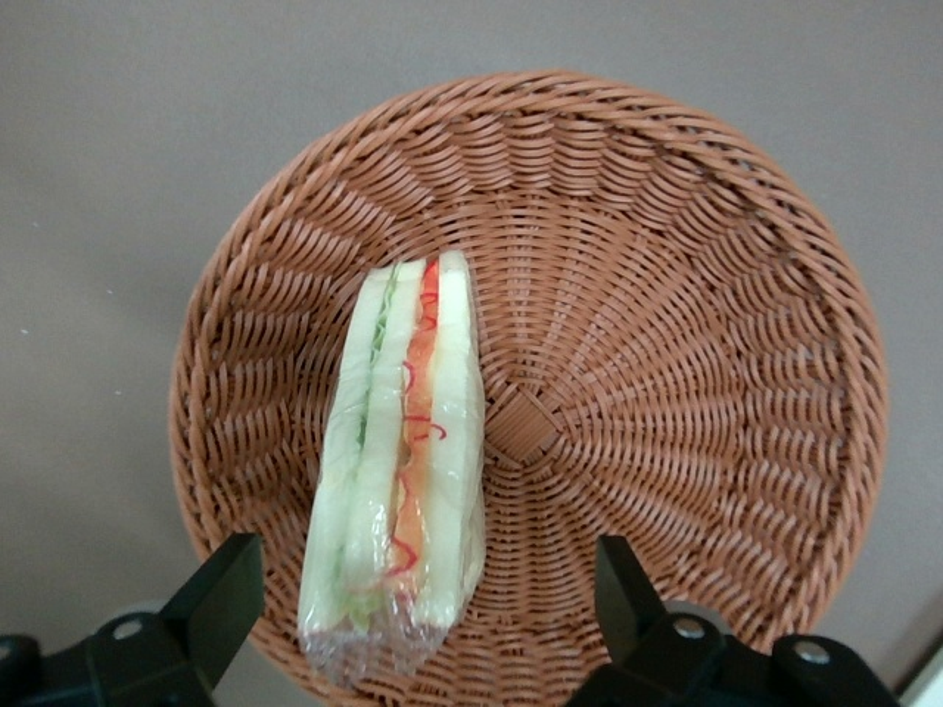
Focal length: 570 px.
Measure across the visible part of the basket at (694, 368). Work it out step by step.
Physical span ≈ 29.0 cm
Edge pixels: (175, 481), (866, 297)
Span in pixels = √((866 - 175)² + (481 - 297)²) = 715 px
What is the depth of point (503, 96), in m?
0.21
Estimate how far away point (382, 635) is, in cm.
16.8
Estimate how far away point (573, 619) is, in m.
0.29
